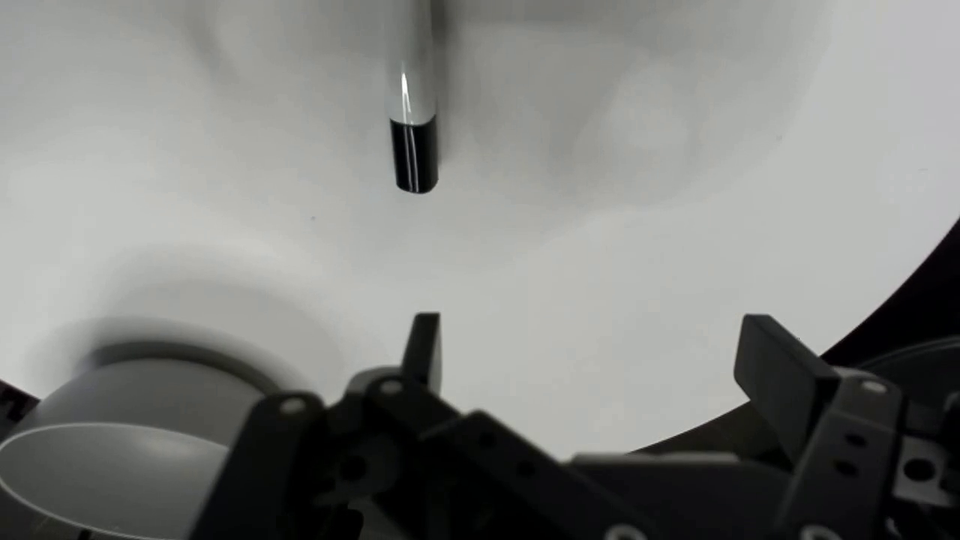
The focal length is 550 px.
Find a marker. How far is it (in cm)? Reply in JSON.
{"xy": [411, 96], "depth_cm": 22.9}
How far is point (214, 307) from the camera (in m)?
0.33
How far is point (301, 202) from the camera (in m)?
0.27
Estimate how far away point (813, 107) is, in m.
0.24
